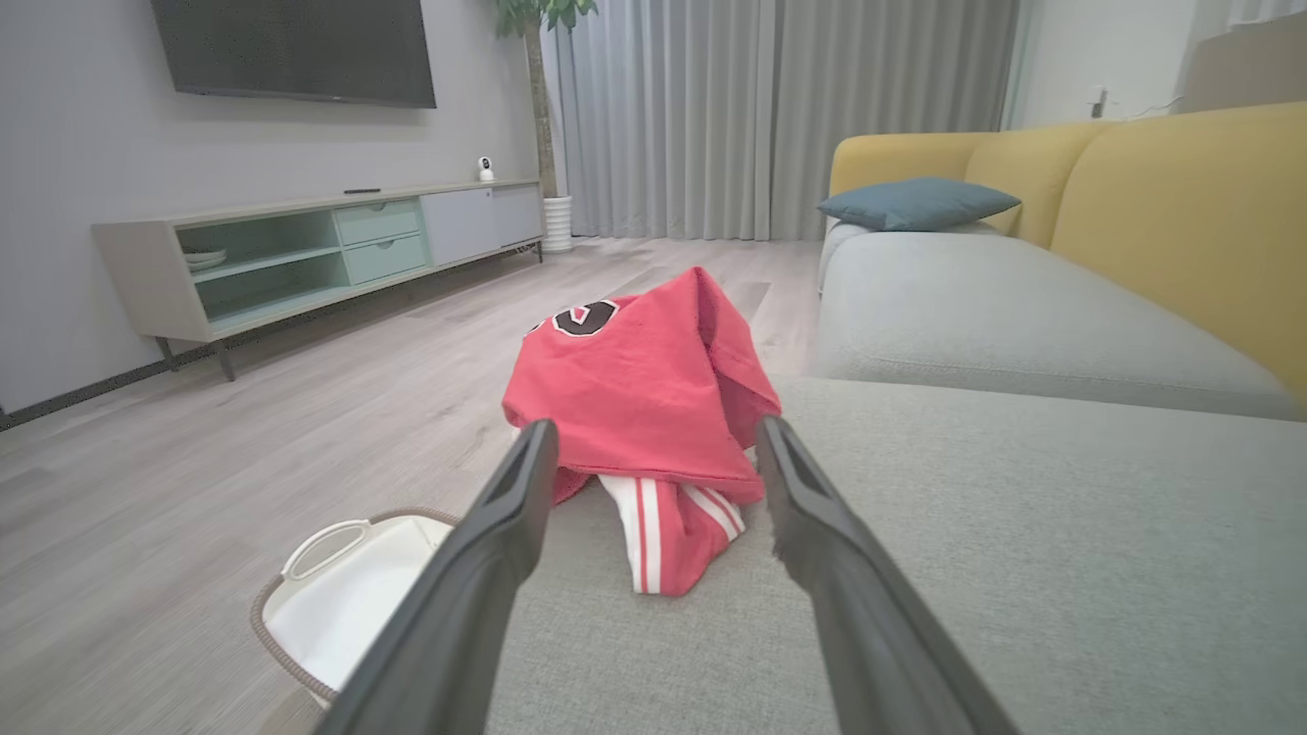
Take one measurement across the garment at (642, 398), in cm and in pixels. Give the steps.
Actual size: about 19.3 cm
Edge pixels: (589, 304), (726, 544)
Size in pixels = sqrt((726 - 589)^2 + (544 - 304)^2) = 276 px
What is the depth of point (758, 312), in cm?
202.7
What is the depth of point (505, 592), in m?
0.08
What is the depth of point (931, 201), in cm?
158.9
